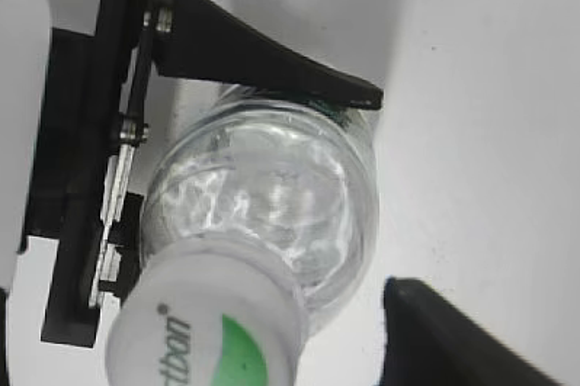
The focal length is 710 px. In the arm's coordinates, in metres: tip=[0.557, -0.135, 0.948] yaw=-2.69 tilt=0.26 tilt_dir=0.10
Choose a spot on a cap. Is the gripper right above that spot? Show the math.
Cap: pixel (202, 359)
Going straight down, the gripper lands at: (195, 339)
Error right in the picture ≈ 0.003 m
Error up in the picture ≈ 0.002 m
Picture right, in the arm's axes = (cos(yaw), sin(yaw)) = (cos(-2.69), sin(-2.69)) = (-0.900, -0.436)
Picture up, in the arm's axes = (-sin(yaw), cos(yaw)) = (0.436, -0.900)
Move = error right × picture right + error up × picture up = 0.003 × (-0.900, -0.436) + 0.002 × (0.436, -0.900) = (-0.002, -0.003) m
New position = tip + move = (0.557, -0.135) + (-0.002, -0.003) = (0.555, -0.138) m
Length of the move = √((-0.002)² + (-0.003)²) = 0.004 m
Lined up (within 0.02 m)? 0.004 < 0.02, so yes
